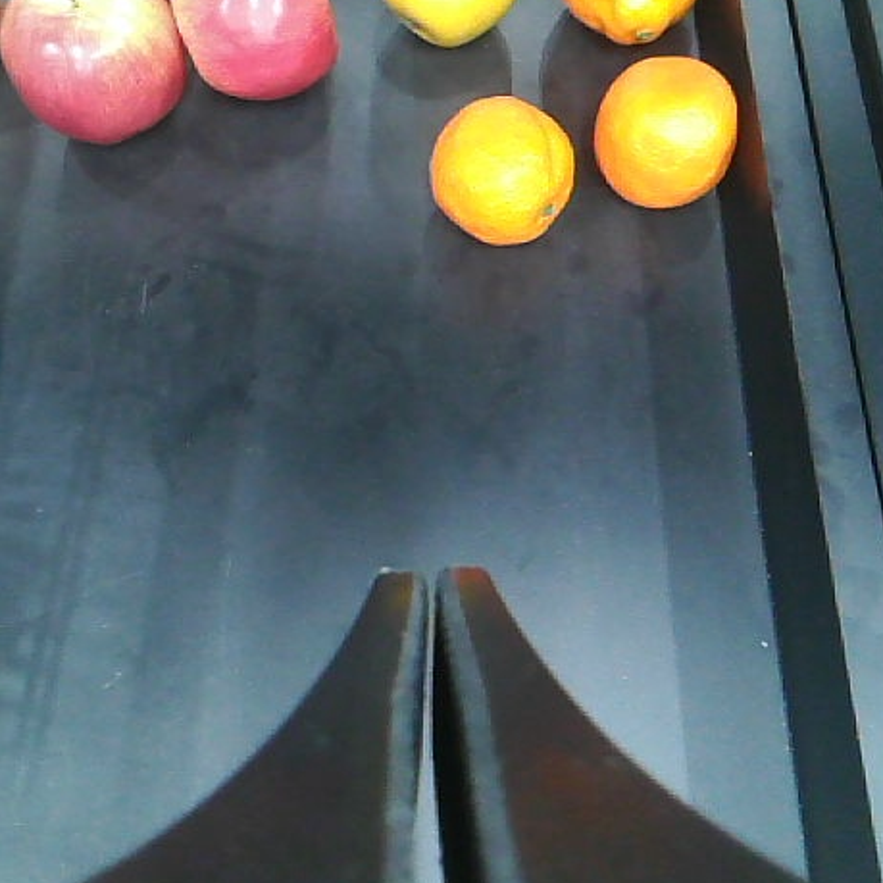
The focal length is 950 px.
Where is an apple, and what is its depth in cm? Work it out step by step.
Pixel: (93, 52)
Opposite edges: (2, 57), (185, 57)
Span in the image = 185 - 2 = 183 px
Physical span: about 9.4 cm
Distance = focal length * physical span / span in the image = 950 * 9.4 / 183 = 48.8 cm
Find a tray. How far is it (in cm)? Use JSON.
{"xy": [272, 389], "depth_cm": 49.3}
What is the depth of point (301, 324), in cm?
50.9
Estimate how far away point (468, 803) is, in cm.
7.6
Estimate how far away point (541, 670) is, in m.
0.093
